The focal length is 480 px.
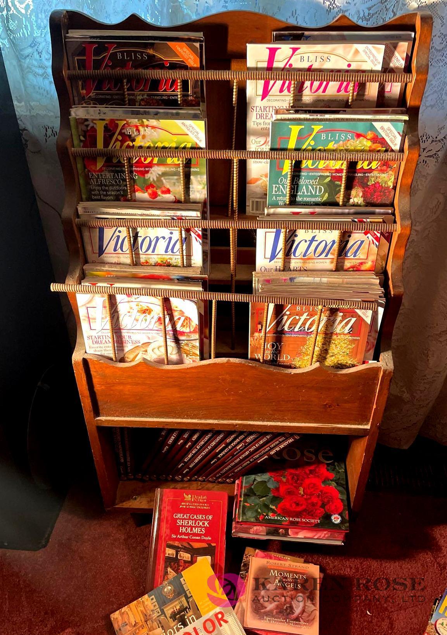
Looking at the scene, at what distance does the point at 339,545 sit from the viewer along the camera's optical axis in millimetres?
1416

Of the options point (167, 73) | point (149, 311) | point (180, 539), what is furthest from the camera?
point (180, 539)

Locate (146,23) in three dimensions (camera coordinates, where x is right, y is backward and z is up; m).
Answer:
(-0.16, -0.99, 0.61)

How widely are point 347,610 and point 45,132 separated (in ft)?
4.98

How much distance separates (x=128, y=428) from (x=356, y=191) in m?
0.87

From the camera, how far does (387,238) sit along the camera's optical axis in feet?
3.34

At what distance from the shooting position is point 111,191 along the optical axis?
1022mm

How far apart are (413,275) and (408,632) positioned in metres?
0.98

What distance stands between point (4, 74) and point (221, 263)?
27.9 inches

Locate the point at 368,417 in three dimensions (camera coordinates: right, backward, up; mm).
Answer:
(349, -1152, -241)

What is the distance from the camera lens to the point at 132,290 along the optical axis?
1013 millimetres

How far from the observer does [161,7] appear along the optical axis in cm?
111

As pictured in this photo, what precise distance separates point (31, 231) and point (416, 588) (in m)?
1.48

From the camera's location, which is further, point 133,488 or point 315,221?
point 133,488

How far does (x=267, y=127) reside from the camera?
40.1 inches

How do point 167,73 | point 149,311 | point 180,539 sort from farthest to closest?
point 180,539, point 149,311, point 167,73

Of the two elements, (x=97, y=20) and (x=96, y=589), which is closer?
(x=97, y=20)

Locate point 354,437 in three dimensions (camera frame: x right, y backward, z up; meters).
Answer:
(0.36, -1.32, -0.33)

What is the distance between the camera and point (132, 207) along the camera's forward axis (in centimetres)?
100

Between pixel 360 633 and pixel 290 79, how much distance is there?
1.35 m

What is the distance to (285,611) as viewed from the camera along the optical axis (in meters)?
1.22

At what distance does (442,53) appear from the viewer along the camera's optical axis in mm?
1105
